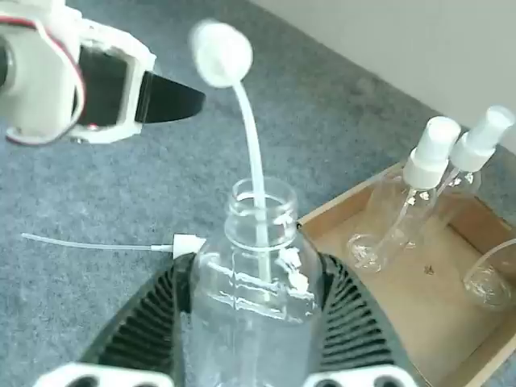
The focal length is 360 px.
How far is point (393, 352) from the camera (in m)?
0.080
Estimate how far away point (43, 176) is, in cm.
32.5
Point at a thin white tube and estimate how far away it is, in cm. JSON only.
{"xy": [497, 249], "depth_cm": 28.8}
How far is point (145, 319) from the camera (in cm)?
9.2
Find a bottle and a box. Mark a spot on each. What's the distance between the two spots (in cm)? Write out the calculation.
Bottle: at (401, 201), depth ~ 24.1 cm
Box: at (457, 342), depth ~ 27.5 cm
Difference in the image plane ~ 12.0 cm
Depth difference = 27.5 - 24.1 = 3.4 cm
Total distance = sqrt(difference in the image plane**2 + depth difference**2) = sqrt(12.0**2 + 3.4**2) = 12.5 cm
